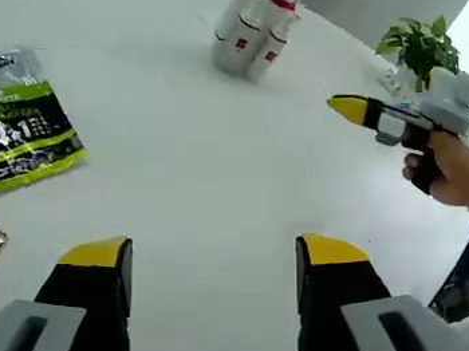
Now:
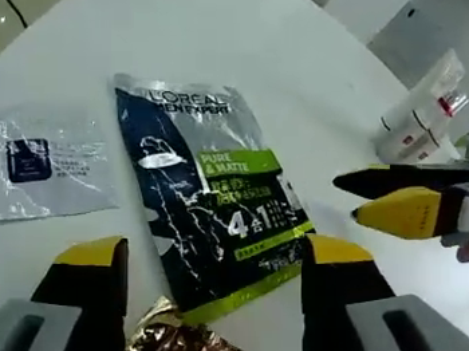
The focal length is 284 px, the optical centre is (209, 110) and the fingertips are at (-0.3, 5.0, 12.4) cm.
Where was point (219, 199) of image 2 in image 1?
out of view
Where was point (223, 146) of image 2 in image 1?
[0, 87]
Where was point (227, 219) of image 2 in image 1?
out of view
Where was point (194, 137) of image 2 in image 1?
out of view
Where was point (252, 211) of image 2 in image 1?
[13, 125]
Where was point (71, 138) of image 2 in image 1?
out of view
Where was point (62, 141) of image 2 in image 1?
out of view
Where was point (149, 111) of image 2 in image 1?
out of view
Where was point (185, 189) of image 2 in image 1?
out of view
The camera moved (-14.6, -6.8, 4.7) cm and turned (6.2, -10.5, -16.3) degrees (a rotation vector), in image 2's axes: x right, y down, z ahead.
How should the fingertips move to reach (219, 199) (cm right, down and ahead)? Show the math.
In image 1: out of view, so can't triangulate
Estimated depth ≈ 16.1 cm
Right of the camera ≈ 0.6 cm
Down from the camera ≈ 5.2 cm
Offset = (right, down, depth) - fingertips = (0.6, 5.2, 16.1) - (-0.3, 5.0, 12.4) = (0.9, 0.2, 3.7) cm
Would closing now pinch that exact spot? no
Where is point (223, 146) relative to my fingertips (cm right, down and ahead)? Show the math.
In image 1: (0, 87)
Lens distortion: too large to triangulate
Estimated depth ≈ 19.4 cm
Right of the camera = (x - centre x) · depth / focal length = (223 - 209) · 19.4 / 284 = 1.0 cm
Down from the camera = (y - centre y) · depth / focal length = (146 - 110) · 19.4 / 284 = 2.5 cm
Offset = (right, down, depth) - fingertips = (1.0, 2.5, 19.4) - (-0.3, 5.0, 12.4) = (1.3, -2.5, 7.0) cm
Would closing now pinch that exact spot? no
